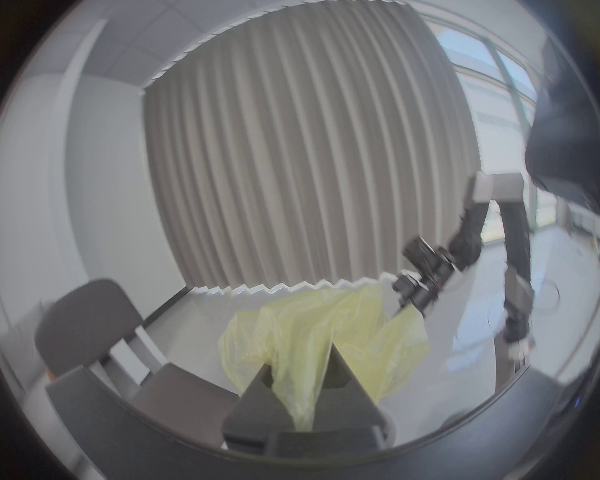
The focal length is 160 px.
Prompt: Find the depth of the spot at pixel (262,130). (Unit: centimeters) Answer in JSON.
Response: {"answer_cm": 99.8}

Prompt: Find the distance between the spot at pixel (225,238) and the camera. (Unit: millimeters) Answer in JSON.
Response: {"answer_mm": 1319}

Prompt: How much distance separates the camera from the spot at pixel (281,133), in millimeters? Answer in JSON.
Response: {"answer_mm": 972}

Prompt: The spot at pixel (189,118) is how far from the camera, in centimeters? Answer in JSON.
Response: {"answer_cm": 97.3}

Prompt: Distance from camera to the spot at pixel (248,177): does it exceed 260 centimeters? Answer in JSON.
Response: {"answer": false}

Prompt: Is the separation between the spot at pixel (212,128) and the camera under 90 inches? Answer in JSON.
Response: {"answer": true}

